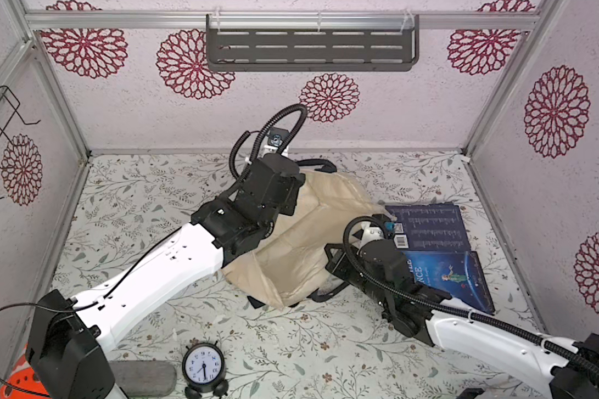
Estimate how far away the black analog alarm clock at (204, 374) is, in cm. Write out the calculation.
Edges: (184, 376), (223, 373)
True span ≈ 7.7 cm
Span in pixels = √((223 − 184)² + (376 − 373)²) = 39 px
Focal length ≈ 410 px
Distance = focal length × true span / span in pixels = 410 × 7.7 / 39 = 80.9 cm
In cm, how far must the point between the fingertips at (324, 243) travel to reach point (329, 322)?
18.7
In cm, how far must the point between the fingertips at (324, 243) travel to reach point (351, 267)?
19.5
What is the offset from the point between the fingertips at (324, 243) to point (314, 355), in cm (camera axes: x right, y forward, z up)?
-2.0, 0.4, -23.6
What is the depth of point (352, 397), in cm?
80.7
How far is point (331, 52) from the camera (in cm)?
95.4
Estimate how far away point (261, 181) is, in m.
0.556
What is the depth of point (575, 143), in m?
0.882
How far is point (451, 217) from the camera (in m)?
0.990
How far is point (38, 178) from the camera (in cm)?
104.2
